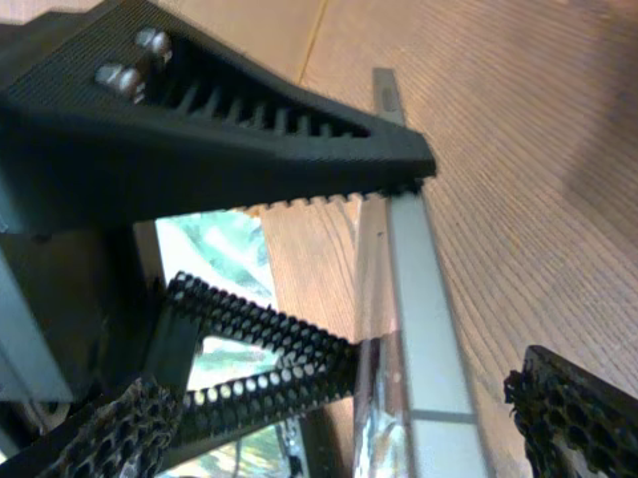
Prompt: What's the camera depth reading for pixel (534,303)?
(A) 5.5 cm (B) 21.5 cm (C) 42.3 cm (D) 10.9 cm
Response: B

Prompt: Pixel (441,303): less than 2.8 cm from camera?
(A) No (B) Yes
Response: A

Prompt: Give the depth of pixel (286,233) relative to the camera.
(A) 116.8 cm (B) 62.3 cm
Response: B

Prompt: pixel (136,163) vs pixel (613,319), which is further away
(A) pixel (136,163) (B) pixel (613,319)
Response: B

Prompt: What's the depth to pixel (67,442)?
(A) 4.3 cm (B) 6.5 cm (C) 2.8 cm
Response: B

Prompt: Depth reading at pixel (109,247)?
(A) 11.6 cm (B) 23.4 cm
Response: A

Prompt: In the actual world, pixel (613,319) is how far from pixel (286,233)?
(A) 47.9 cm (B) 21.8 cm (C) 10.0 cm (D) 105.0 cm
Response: A

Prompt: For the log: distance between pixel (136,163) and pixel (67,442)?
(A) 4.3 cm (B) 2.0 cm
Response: A

